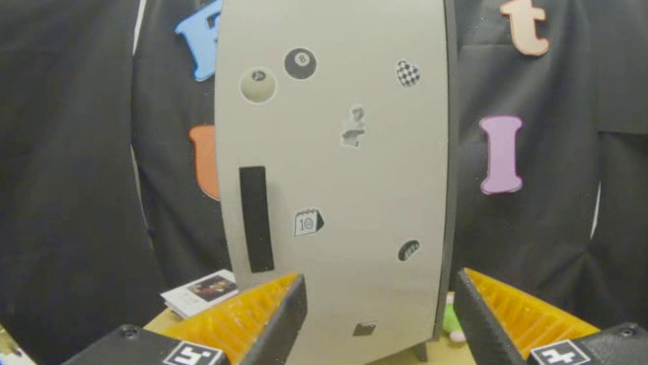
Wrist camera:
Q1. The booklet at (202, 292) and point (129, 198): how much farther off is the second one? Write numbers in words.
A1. two hundred ninety-seven millimetres

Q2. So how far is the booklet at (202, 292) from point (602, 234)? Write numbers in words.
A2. one thousand four hundred seventy-five millimetres

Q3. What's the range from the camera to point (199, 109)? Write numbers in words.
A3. one thousand one hundred seventy-nine millimetres

